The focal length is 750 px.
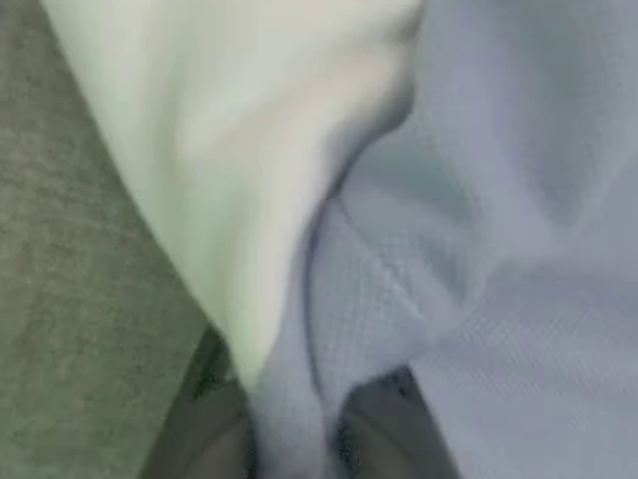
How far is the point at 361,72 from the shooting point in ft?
0.303

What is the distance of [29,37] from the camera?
0.088 m

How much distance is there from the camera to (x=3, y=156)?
9.1 cm

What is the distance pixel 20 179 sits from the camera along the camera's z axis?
9.2 cm

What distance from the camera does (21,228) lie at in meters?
0.094

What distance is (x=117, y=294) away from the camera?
98mm

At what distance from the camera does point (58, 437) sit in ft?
0.335
